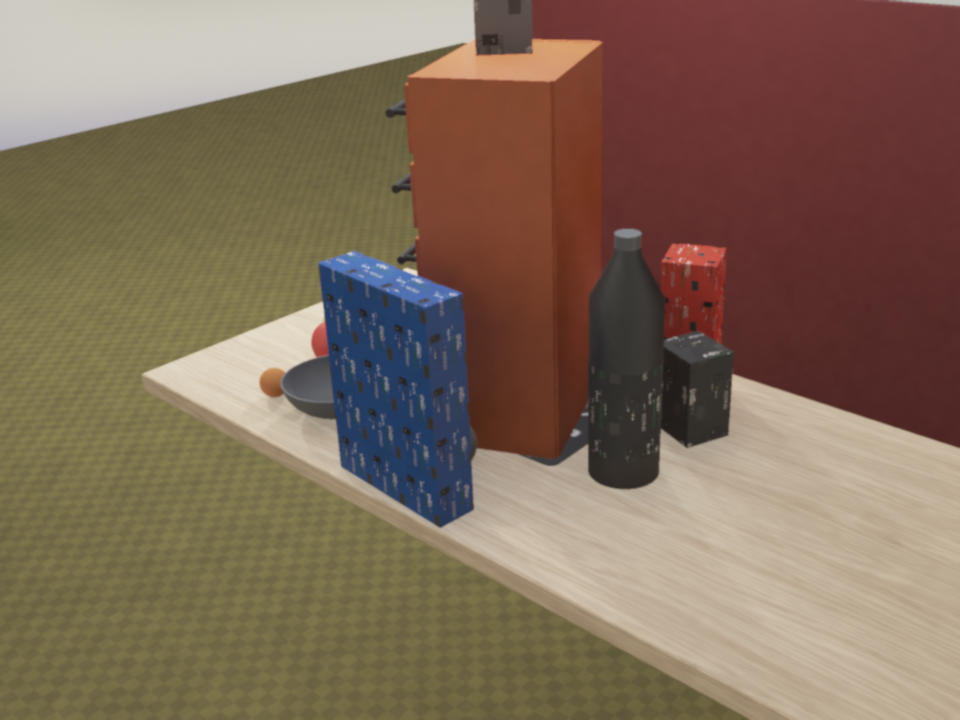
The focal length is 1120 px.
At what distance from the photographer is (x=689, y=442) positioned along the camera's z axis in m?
1.427

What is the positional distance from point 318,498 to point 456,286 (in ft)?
4.416

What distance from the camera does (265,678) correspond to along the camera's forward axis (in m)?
2.053

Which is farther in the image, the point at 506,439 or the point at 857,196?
the point at 857,196

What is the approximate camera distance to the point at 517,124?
1.242 metres

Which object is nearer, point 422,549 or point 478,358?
point 478,358

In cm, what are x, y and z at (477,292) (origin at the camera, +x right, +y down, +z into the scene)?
(-0.3, -8.2, 135.0)

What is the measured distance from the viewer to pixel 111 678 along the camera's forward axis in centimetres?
207.0

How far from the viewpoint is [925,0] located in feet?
14.333

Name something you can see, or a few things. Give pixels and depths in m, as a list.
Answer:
- ball (271, 382): 1.578 m
- bottle (625, 369): 1.279 m

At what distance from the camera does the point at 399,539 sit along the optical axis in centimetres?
243.0

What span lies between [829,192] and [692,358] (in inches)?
21.48

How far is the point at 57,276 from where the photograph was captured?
3.956m

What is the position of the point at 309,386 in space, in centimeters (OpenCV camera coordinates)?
(-24.3, 3.8, 159.2)

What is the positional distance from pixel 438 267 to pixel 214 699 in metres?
1.065

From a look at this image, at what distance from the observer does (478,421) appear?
4.694 ft

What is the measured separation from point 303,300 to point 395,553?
1.472 metres

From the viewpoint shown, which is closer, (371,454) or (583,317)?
(371,454)
